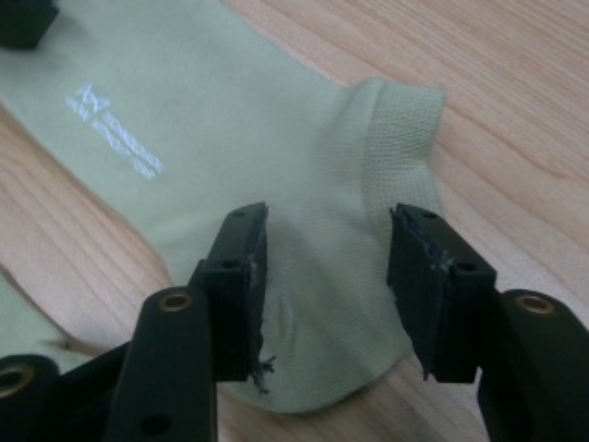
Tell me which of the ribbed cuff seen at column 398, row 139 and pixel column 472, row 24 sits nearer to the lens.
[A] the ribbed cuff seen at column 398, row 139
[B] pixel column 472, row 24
A

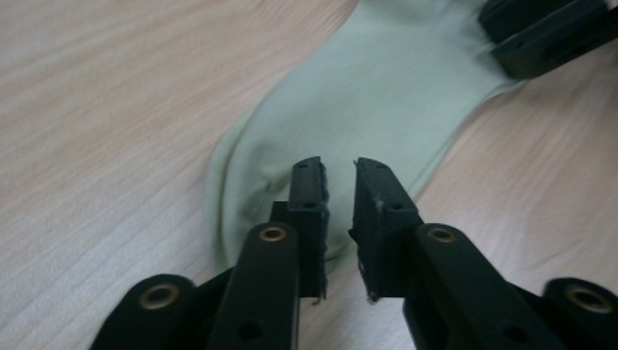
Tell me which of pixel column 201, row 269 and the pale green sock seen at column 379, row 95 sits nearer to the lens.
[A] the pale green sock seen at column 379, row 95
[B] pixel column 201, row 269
B

